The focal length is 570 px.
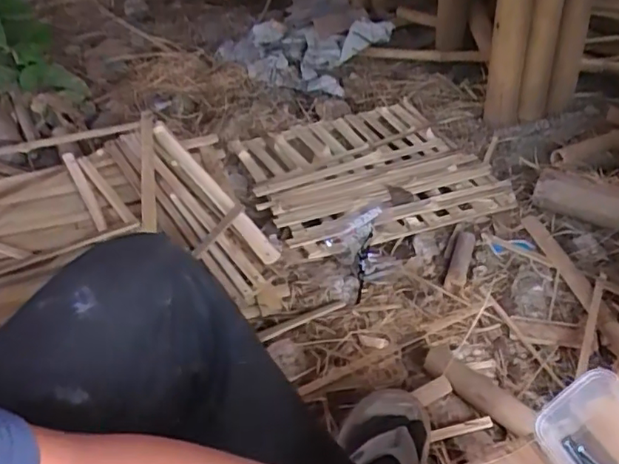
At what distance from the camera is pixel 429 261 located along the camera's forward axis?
1.097 metres

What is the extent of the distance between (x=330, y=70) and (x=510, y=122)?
0.658 meters

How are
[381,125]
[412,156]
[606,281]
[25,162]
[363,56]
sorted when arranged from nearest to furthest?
[606,281] → [25,162] → [412,156] → [381,125] → [363,56]

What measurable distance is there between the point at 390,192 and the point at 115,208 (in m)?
0.558

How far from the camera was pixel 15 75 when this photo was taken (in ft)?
4.287

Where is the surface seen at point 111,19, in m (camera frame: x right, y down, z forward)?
(-0.562, -0.606, 1.657)

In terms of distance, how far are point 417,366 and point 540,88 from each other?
0.970m

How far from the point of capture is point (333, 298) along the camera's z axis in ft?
3.401

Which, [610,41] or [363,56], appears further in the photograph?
[363,56]

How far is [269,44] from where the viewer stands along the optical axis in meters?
1.843

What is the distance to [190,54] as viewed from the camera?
1.592 meters

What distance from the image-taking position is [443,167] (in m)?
1.314

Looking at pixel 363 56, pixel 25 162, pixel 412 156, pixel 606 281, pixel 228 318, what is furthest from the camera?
pixel 363 56

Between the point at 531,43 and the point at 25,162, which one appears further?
the point at 531,43

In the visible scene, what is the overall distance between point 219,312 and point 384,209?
0.713 m

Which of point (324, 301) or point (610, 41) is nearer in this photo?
point (324, 301)

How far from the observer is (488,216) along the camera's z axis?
46.93 inches

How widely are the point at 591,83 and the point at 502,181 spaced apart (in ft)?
2.118

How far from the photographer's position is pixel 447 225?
3.863 feet

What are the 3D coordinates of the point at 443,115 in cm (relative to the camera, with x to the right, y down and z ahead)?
(38.8, -33.8, 161.6)

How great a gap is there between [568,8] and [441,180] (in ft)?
1.973

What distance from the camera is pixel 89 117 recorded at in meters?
1.384

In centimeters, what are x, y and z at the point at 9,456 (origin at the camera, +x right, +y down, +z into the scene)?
(-12.7, 9.6, 25.1)
